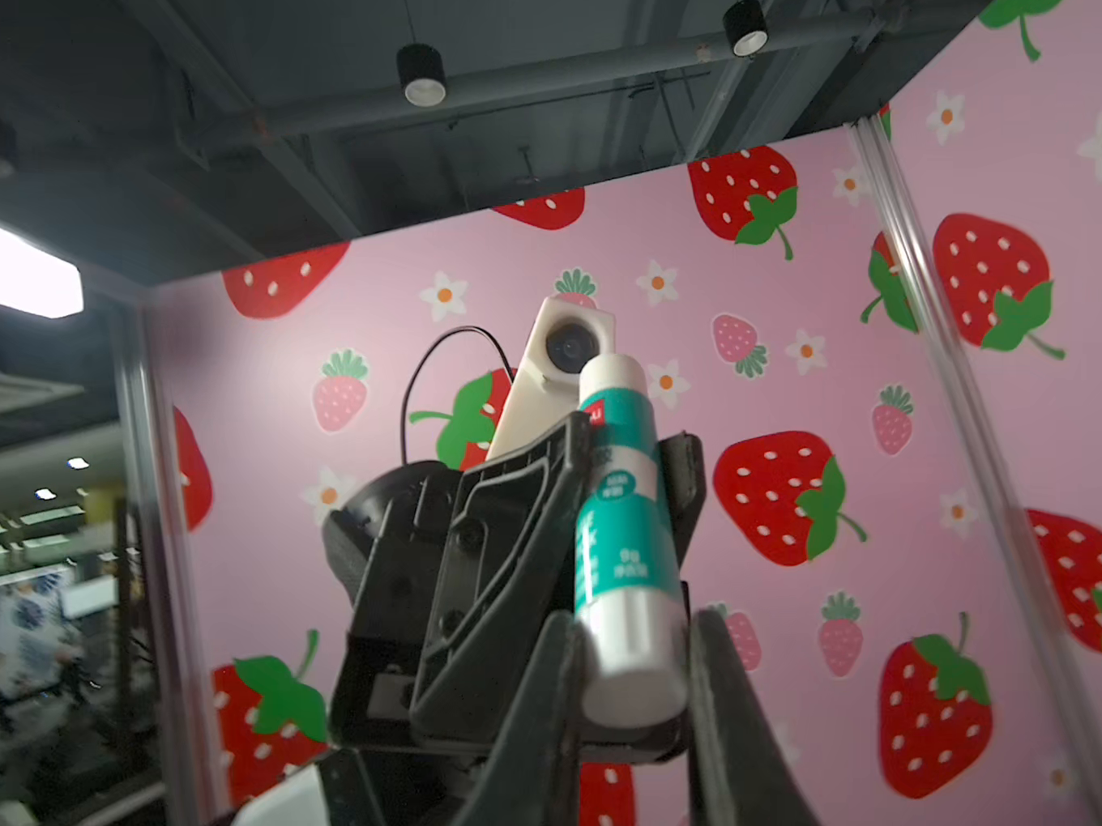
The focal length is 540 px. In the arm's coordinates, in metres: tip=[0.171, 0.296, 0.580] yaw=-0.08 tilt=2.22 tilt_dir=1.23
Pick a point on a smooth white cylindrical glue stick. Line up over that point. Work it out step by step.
Smooth white cylindrical glue stick: pixel (622, 535)
Going straight down, the gripper lands at: (635, 648)
Error right in the image ≈ 0.004 m
Error up in the image ≈ -0.004 m
Image right, in the arm's axes = (cos(yaw), sin(yaw)) = (cos(-0.08), sin(-0.08)) = (0.997, -0.080)
Image up, in the arm's axes = (-sin(yaw), cos(yaw)) = (0.080, 0.997)
Move = error right · image right + error up · image up = 0.004 · (0.997, -0.080) + (-0.004) · (0.080, 0.997) = (0.004, -0.004) m
Target = tip + move = (0.171, 0.296) + (0.004, -0.004) = (0.175, 0.292) m
Distance to move = √(0.004² + (-0.004)²) = 0.006 m
Lined up before moving (within 0.02 m)? 0.006 < 0.02, so yes
